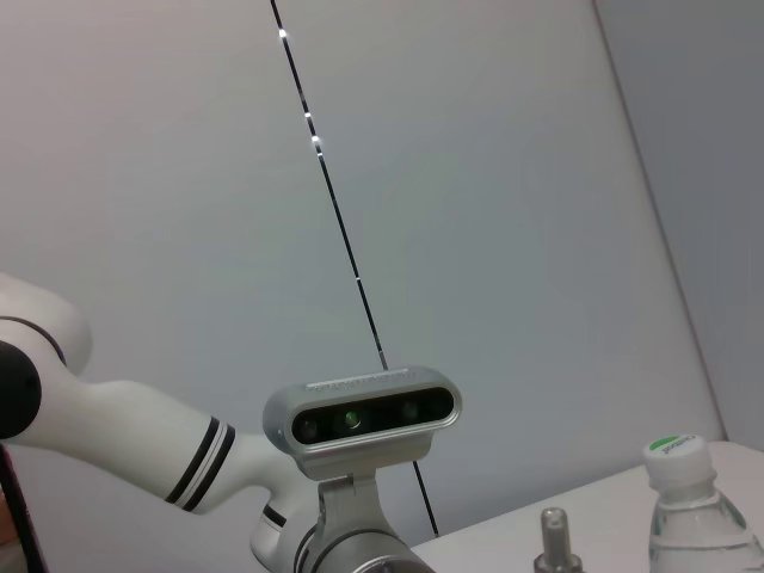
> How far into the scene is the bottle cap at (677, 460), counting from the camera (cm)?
36.0 centimetres
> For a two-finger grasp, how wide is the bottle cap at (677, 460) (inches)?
1.2 inches
